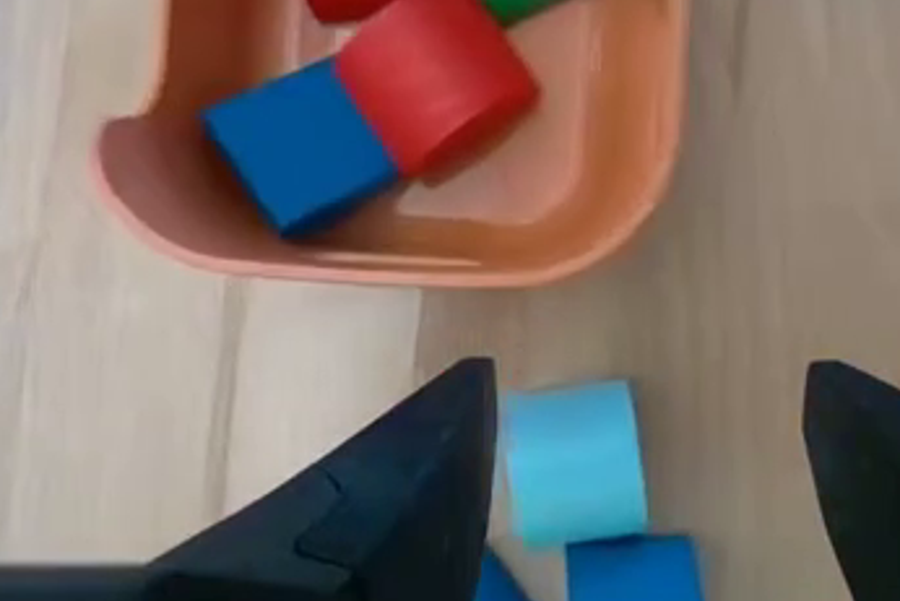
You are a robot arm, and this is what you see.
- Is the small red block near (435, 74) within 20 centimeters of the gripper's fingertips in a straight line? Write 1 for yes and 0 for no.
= 1
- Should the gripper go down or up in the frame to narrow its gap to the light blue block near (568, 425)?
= down
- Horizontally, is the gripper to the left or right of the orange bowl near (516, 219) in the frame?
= right
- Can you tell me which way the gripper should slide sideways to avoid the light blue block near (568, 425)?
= right
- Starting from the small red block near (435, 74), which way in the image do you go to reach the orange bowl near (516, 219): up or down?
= down
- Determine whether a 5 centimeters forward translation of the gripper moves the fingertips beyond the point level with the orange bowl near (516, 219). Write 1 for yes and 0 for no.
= 0
